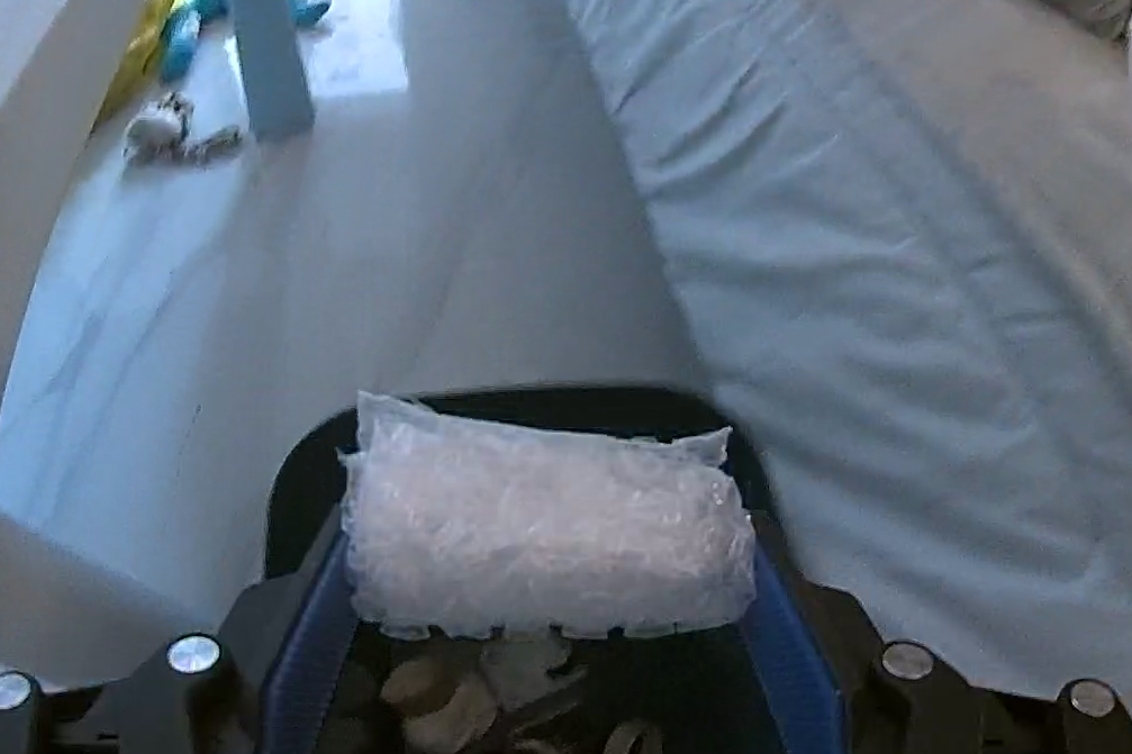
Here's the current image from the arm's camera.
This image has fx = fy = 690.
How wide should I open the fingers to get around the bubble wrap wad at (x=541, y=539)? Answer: Approximately 3.3 cm.
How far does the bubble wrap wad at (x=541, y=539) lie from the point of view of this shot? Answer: 10.0 cm from the camera.
